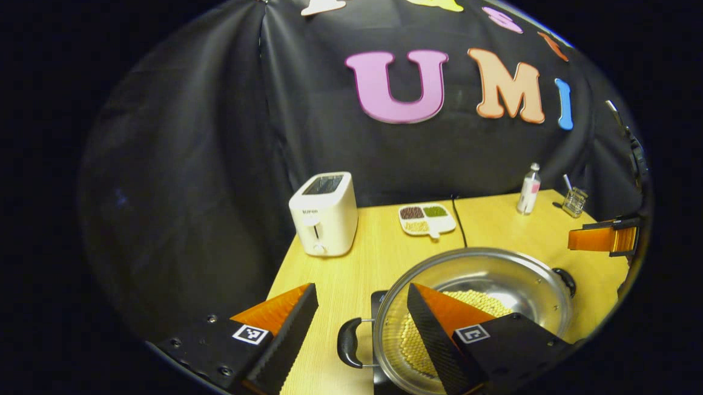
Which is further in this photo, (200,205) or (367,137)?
(367,137)

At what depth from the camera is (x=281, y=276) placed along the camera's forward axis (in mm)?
395

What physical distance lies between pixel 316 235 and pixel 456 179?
504 millimetres

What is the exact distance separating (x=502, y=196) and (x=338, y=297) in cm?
67.4

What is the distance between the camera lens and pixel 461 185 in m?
0.603

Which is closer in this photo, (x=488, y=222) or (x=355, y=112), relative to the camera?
(x=488, y=222)

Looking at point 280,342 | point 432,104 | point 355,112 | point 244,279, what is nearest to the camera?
point 280,342

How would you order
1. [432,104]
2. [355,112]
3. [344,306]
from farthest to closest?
[355,112]
[432,104]
[344,306]

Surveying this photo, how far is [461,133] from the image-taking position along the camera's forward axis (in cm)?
52.3

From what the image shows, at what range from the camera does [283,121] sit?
22.69 inches

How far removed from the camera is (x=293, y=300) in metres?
0.107

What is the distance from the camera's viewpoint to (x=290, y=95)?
0.544 m

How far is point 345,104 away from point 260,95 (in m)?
0.294

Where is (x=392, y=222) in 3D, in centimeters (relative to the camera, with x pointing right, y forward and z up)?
(11.4, 53.3, -8.1)

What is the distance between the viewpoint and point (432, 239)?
0.439 m

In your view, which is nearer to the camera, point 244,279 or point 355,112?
point 244,279

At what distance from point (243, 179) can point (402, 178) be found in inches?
19.78

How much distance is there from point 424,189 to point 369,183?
0.197 meters

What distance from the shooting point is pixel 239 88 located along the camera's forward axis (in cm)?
41.8

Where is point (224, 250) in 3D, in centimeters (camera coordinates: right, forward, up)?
(-30.9, 37.9, -14.1)

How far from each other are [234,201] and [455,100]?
0.718 metres

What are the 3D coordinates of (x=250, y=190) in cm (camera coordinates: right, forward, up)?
(-28.5, 49.6, 2.4)

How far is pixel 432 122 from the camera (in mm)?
530
